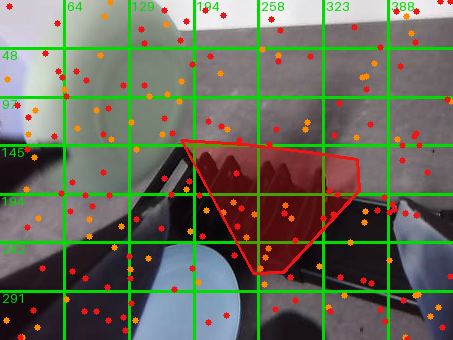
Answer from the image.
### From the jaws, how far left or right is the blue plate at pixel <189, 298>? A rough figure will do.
left by 5 inches

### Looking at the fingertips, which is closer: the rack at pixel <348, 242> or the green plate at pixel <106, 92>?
the green plate

